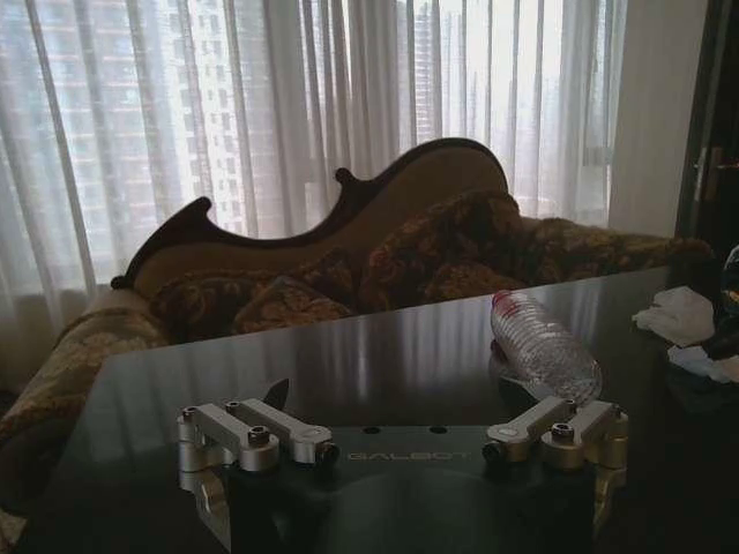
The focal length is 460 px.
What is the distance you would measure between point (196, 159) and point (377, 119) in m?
0.949

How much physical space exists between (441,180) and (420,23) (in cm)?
106.7

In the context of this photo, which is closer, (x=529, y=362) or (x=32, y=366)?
(x=529, y=362)

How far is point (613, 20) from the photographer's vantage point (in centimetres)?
278.0

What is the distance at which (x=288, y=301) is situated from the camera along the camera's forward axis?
1.471 meters

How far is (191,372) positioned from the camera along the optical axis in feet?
1.514

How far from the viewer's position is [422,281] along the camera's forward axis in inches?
65.94

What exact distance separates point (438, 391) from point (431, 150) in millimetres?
1658

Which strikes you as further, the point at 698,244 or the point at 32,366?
the point at 32,366

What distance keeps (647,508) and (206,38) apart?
2.335 meters

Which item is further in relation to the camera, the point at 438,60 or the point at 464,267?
the point at 438,60

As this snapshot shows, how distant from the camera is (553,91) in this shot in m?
2.776

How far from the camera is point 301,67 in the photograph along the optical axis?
221.6cm

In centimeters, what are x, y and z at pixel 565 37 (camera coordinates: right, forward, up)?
(117.6, 272.8, 148.9)

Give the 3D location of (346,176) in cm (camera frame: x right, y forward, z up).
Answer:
(-9.6, 183.4, 43.3)

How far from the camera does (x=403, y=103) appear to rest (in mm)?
2476

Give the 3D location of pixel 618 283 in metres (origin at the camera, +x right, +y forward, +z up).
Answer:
(0.399, 0.730, 0.000)

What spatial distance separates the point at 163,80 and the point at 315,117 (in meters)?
0.707

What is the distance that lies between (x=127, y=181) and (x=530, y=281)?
5.897ft

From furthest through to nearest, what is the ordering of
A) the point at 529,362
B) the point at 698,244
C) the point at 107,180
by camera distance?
the point at 107,180, the point at 698,244, the point at 529,362

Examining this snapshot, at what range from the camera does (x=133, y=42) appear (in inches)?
76.08

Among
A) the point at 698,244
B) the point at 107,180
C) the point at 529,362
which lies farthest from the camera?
the point at 107,180

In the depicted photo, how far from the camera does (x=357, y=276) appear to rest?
5.578ft
